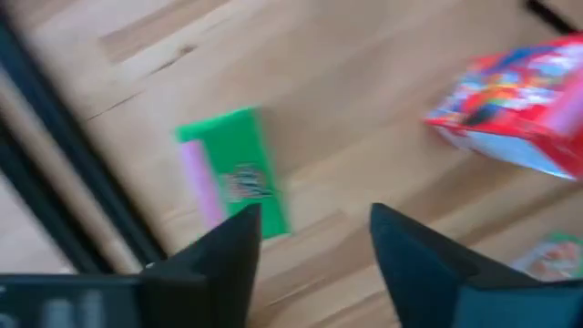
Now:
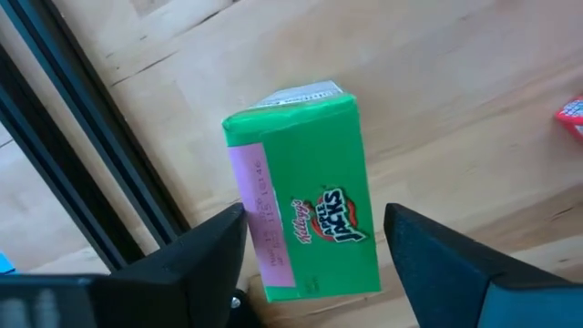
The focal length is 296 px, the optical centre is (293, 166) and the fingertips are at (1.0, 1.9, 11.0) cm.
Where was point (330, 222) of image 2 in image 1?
[247, 185]
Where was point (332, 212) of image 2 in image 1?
[247, 179]
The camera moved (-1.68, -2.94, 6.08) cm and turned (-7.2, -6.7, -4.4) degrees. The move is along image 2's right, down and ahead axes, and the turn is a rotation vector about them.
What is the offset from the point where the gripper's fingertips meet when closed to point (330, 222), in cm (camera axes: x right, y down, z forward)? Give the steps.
Same point in image 1: (247, 185)
Lens distortion: small
Corrected for the turn = (247, 185) rotated by (7.2, 6.7, 4.4) degrees = (282, 146)
Parallax in y = 146 - 222 = -76 px
Pixels from centre = 146 - 166 = -20 px
Depth = (focal length · move down - pixels from centre · move ahead) / parallax = (296 · (-2.94) - (-20) · 6.08) / (-76) = (-870.24 - (-121.6)) / (-76) = -748.64 / (-76) = 9.9 cm
Right of the camera = (x - centre x) · depth / focal length = (330 - 293) · 9.9 / 296 = 1.2 cm
Down from the camera = (y - centre y) · depth / focal length = (222 - 166) · 9.9 / 296 = 1.9 cm
From the fingertips = (right, down, depth) - fingertips = (1.2, 1.9, 9.9) - (1.0, 1.9, 11.0) = (0.2, 0.0, -1.1) cm
Between the fingers? yes
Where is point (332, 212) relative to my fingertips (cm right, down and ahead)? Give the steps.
Same point in image 1: (247, 179)
Lens distortion: small
Corrected for the turn = (247, 179) rotated by (7.2, 6.7, 4.4) degrees = (282, 140)
Parallax in y = 140 - 212 = -72 px
Pixels from centre = 140 - 166 = -26 px
Depth = (focal length · move down - pixels from centre · move ahead) / parallax = (296 · (-2.94) - (-26) · 6.08) / (-72) = (-870.24 - (-158.08)) / (-72) = -712.16 / (-72) = 9.9 cm
Right of the camera = (x - centre x) · depth / focal length = (332 - 293) · 9.9 / 296 = 1.3 cm
Down from the camera = (y - centre y) · depth / focal length = (212 - 166) · 9.9 / 296 = 1.5 cm
From the fingertips = (right, down, depth) - fingertips = (1.3, 1.5, 9.9) - (1.0, 1.9, 11.0) = (0.3, -0.4, -1.1) cm
Between the fingers? yes
